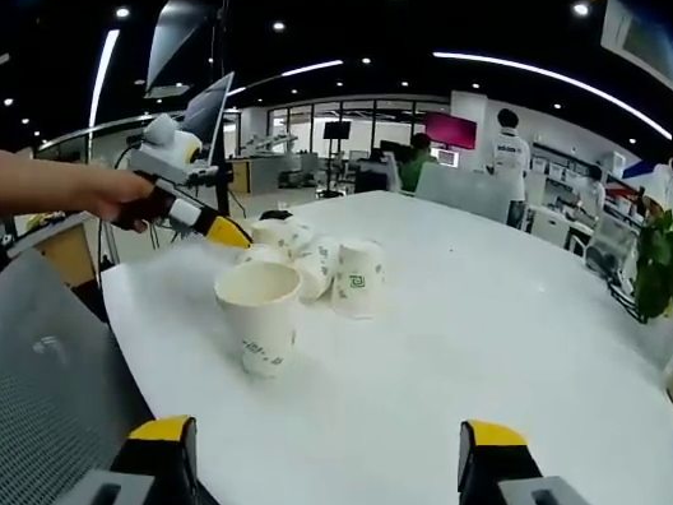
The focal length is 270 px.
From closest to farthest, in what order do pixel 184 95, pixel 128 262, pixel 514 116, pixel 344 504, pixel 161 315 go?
pixel 344 504 → pixel 161 315 → pixel 128 262 → pixel 514 116 → pixel 184 95

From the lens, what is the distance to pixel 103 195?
0.728 ft

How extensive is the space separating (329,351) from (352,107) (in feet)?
19.580

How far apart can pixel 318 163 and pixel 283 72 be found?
2049 millimetres

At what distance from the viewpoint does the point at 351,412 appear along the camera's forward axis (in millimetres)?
197

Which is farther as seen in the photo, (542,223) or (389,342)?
(542,223)

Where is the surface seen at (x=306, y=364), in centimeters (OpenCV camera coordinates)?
(-2.9, 11.0, 24.8)

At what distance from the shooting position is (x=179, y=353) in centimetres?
24.1

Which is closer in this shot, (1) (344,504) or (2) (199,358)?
(1) (344,504)

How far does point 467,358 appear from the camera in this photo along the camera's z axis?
261 mm

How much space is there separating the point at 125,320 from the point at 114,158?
258.07 inches

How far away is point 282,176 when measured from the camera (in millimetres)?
5095

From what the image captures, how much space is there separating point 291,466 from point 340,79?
20.365 feet

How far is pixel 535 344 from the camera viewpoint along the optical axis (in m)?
0.284

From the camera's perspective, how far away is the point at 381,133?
5274 mm

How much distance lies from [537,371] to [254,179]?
16.648 feet

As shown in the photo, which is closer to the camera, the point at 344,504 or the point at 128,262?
the point at 344,504

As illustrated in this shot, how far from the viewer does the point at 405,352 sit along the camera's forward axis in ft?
0.889

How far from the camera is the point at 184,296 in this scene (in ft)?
1.140

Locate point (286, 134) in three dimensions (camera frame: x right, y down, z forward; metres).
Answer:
(-0.982, -2.431, 5.054)

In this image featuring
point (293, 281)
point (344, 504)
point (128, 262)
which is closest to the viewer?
point (344, 504)

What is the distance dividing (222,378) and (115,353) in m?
0.162

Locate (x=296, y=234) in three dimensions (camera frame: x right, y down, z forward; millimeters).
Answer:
(-64, -30, 428)
